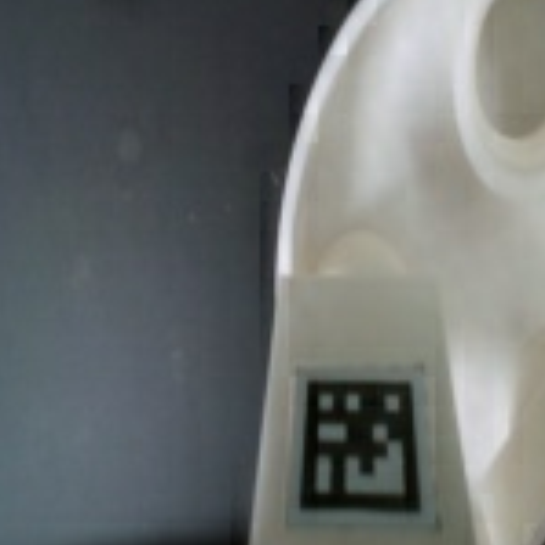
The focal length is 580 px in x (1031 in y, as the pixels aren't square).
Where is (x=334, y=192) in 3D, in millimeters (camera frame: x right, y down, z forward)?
(18, -13, 166)

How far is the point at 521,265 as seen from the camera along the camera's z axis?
15.5cm

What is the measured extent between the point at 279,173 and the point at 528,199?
70mm

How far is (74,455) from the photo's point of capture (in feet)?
0.676

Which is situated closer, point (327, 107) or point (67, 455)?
point (327, 107)

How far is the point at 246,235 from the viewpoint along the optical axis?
0.584ft

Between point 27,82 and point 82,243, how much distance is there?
3.2 centimetres

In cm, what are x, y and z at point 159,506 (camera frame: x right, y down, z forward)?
(-3.9, 4.5, 20.1)

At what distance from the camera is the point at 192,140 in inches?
7.01

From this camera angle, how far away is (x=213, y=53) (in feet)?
0.566

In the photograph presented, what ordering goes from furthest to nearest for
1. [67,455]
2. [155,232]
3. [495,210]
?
1. [67,455]
2. [155,232]
3. [495,210]

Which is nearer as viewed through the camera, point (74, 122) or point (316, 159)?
point (316, 159)

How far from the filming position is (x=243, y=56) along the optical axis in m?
0.170

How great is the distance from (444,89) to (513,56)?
1.8 centimetres

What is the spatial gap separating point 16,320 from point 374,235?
12.3 cm

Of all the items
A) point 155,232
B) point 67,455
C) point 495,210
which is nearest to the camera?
point 495,210

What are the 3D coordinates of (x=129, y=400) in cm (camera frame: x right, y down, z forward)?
(-4.7, 2.4, 19.7)

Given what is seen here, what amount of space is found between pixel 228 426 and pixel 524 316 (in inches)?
3.68

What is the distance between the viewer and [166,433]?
0.196 m

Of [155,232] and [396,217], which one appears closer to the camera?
[396,217]

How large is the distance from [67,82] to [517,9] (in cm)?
13.2

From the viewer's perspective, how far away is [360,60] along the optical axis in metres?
0.158

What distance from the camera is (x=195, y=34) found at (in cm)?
17.3
